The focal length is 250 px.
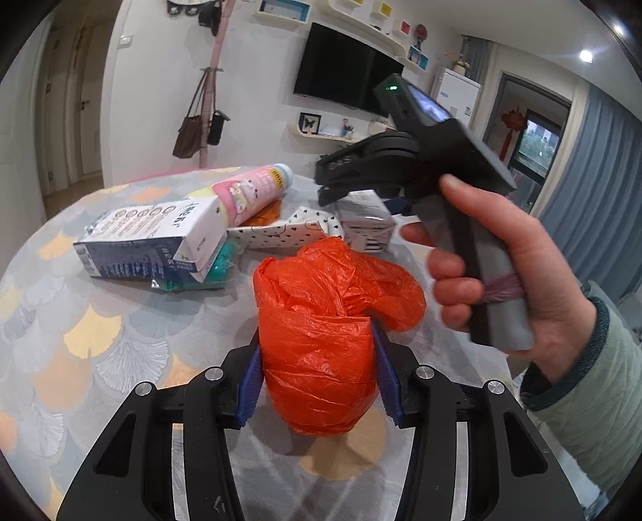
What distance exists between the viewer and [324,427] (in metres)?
0.095

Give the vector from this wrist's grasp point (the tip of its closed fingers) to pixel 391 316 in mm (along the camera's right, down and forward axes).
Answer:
(42, -5, 9)

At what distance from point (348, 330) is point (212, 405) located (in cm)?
6.4

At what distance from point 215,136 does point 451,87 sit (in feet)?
7.934

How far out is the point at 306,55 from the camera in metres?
1.311

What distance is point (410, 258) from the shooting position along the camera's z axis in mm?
280

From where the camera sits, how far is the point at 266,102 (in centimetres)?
148.9

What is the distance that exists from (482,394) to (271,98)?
1.954 meters

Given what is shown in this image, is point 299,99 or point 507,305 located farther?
point 299,99

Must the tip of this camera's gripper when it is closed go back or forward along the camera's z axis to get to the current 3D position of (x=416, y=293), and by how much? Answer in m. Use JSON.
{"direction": "forward", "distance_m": 0.023}

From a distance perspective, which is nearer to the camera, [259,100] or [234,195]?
[234,195]

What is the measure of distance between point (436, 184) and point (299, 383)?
14.1 cm

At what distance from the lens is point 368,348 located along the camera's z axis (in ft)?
0.331

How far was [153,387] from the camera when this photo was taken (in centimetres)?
6.1

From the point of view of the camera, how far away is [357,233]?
0.231 metres

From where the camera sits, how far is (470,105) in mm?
1912

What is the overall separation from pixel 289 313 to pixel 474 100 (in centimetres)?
305.3

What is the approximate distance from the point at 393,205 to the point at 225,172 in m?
0.265

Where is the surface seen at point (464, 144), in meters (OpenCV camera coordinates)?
(0.077, -0.065, 0.105)

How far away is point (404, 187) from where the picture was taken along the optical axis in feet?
0.530

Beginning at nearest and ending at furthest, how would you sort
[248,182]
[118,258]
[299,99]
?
[118,258] → [248,182] → [299,99]

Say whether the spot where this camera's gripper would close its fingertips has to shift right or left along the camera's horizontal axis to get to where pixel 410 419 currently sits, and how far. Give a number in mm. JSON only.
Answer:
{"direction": "right", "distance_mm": 27}

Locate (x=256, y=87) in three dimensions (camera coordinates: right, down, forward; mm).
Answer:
(-460, -1259, 1367)

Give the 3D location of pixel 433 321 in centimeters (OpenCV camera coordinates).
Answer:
(10.3, 5.2, 20.8)

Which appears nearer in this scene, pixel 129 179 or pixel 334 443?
pixel 334 443

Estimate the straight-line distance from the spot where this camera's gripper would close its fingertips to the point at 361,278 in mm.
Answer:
36

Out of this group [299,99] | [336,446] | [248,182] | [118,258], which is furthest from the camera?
[299,99]
